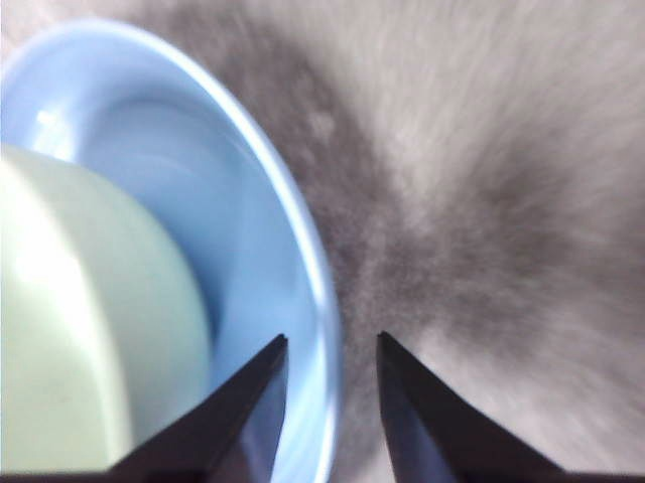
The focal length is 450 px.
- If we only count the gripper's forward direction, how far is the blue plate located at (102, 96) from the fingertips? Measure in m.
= 0.077
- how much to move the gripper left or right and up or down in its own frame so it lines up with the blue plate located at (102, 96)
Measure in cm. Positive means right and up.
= [-8.7, 6.1]
